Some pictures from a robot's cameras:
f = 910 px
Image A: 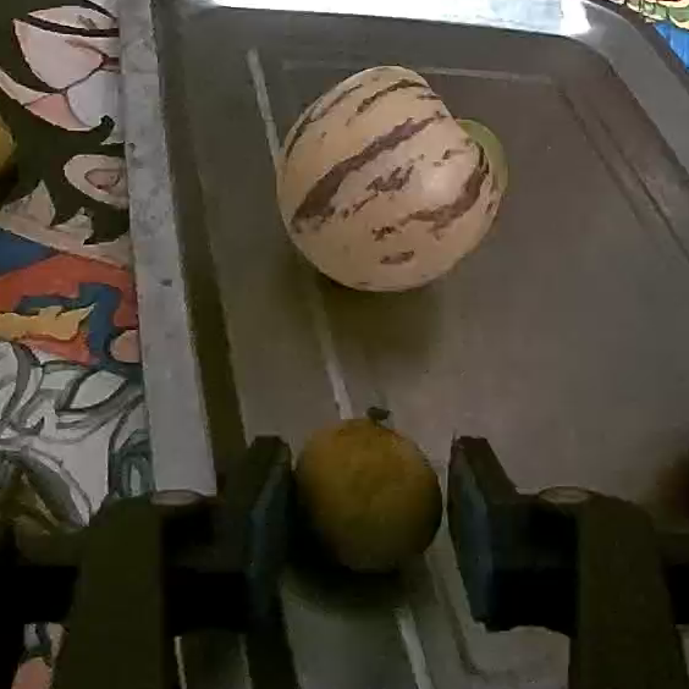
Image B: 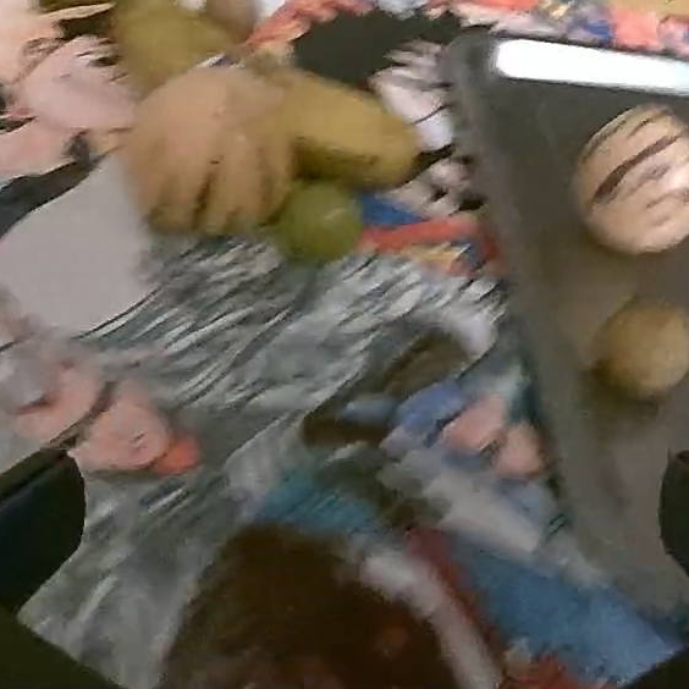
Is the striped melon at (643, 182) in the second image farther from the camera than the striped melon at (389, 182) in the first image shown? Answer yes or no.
Yes.

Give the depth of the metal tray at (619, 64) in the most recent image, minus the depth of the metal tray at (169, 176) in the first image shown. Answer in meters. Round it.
0.22

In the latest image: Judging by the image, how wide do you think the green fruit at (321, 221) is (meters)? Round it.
0.03

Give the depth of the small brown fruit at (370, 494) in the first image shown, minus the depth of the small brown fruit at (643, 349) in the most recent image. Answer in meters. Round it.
-0.10

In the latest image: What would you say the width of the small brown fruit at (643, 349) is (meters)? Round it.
0.03

